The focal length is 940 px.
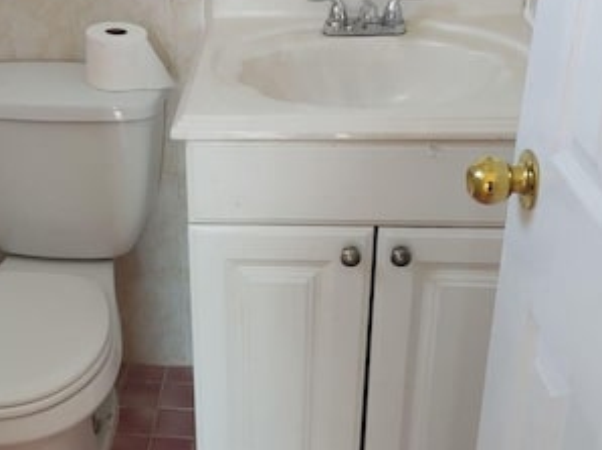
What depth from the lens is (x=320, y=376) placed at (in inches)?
63.3

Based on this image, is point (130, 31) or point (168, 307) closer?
point (130, 31)

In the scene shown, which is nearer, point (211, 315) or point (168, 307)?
point (211, 315)

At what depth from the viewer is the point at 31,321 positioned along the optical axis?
5.31ft

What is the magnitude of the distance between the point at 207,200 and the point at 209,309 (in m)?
0.20

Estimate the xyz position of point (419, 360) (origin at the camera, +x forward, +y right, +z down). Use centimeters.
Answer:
(159, 19, 22)

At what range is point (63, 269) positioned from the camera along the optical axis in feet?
6.10

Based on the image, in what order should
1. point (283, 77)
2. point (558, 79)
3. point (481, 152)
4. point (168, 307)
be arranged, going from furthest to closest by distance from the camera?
point (168, 307), point (283, 77), point (481, 152), point (558, 79)

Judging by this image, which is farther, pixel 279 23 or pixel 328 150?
pixel 279 23

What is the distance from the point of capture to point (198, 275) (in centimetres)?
151

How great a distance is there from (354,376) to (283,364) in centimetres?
12

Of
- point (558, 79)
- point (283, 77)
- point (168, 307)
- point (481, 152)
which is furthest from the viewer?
point (168, 307)

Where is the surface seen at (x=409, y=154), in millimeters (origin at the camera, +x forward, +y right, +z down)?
(1409, 155, -103)

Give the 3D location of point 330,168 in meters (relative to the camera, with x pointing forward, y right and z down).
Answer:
(1.42, 0.04, -0.08)

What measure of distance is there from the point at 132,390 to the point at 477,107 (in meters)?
1.11

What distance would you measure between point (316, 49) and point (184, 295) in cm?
68

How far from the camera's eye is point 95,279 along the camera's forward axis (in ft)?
6.05

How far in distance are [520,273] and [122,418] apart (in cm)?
125

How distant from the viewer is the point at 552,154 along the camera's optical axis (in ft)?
3.03

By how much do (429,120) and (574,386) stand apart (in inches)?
23.2

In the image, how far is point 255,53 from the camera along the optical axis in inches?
64.8

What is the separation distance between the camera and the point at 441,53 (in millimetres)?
1680

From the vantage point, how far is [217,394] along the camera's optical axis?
1.63 metres
